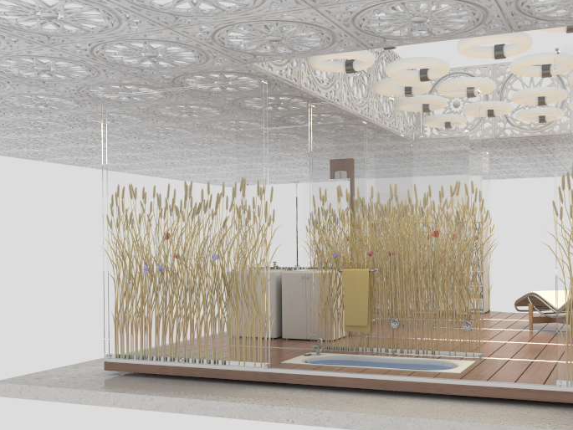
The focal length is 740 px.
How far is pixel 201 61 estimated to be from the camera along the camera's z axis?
6876 millimetres

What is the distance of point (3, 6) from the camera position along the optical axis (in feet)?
17.6

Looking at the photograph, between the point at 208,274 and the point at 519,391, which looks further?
the point at 208,274

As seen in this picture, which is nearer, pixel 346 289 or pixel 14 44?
pixel 14 44

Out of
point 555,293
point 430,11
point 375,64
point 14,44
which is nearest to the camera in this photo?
point 430,11

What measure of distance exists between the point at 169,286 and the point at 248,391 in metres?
1.32

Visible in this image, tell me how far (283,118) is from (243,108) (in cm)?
311

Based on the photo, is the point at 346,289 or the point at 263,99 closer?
the point at 263,99

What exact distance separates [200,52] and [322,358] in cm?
316

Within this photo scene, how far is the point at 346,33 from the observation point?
235 inches

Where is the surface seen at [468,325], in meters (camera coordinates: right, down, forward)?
(1.77, 1.07, 7.08)

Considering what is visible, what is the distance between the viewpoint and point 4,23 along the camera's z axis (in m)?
5.76

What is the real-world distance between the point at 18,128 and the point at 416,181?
20.0ft

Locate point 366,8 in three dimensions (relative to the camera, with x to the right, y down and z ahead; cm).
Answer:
(58, -147, 535)

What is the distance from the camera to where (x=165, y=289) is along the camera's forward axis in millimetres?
7118

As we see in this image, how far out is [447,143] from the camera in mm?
7255

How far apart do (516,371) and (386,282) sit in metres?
1.68

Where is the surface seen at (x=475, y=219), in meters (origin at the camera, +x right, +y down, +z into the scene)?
(1.83, 0.04, 7.10)

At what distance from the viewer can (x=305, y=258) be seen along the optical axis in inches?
363

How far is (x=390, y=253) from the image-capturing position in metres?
7.46

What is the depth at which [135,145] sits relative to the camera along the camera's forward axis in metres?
7.31

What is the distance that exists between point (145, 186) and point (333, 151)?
1.96 meters

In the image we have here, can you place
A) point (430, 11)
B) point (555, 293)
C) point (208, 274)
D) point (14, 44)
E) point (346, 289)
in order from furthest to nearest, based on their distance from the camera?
point (555, 293) → point (346, 289) → point (208, 274) → point (14, 44) → point (430, 11)
